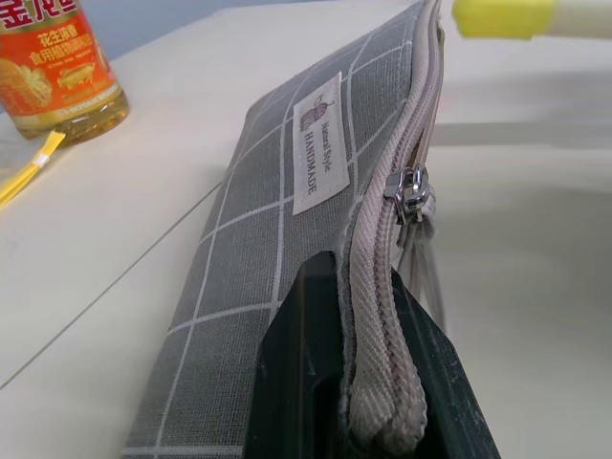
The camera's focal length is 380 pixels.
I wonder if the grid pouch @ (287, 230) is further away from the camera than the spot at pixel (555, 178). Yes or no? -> no
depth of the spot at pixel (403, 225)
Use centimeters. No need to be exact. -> 9
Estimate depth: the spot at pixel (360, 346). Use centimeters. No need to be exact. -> 6
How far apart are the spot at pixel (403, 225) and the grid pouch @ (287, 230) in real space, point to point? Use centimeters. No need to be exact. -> 5
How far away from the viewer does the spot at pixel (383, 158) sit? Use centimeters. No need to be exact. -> 10
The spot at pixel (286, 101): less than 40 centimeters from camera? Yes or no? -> yes
